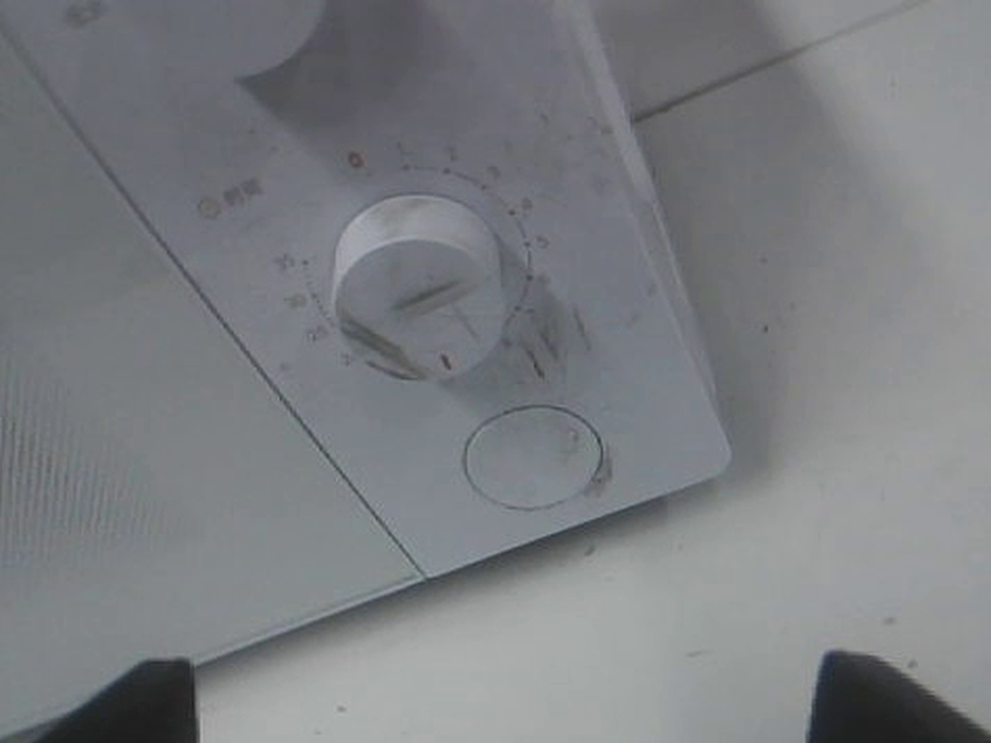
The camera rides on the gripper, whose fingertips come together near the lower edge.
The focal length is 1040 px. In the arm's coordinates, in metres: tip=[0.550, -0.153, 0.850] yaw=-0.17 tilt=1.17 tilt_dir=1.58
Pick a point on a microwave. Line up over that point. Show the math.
Microwave: pixel (253, 314)
Going straight down, the gripper lands: below the image
Offset right in the image ~ -0.063 m
Offset up in the image ~ 0.126 m
Image right, in the arm's axes = (cos(yaw), sin(yaw)) = (cos(-0.17), sin(-0.17)) = (0.986, -0.169)
Image up, in the arm's axes = (-sin(yaw), cos(yaw)) = (0.169, 0.986)
Move = offset right * image right + offset up * image up = -0.063 * (0.986, -0.169) + 0.126 * (0.169, 0.986) = (-0.041, 0.135) m
Goal = tip + move = (0.550, -0.153) + (-0.041, 0.135) = (0.509, -0.018) m
Distance to move = sqrt((-0.041)**2 + 0.135**2) = 0.141 m
Lined up already (within 0.02 m)? 0.141 >= 0.02, so no
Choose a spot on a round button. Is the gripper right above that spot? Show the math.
Round button: pixel (535, 458)
Going straight down, the gripper lands: below the image
Offset right in the image ~ -0.020 m
Offset up in the image ~ 0.124 m
Image right, in the arm's axes = (cos(yaw), sin(yaw)) = (cos(-0.17), sin(-0.17)) = (0.986, -0.169)
Image up, in the arm's axes = (-sin(yaw), cos(yaw)) = (0.169, 0.986)
Move = offset right * image right + offset up * image up = -0.020 * (0.986, -0.169) + 0.124 * (0.169, 0.986) = (0.001, 0.126) m
Goal = tip + move = (0.550, -0.153) + (0.001, 0.126) = (0.551, -0.027) m
Distance to move = sqrt(0.001**2 + 0.126**2) = 0.126 m
Lined up (within 0.02 m)? 0.126 >= 0.02, so no
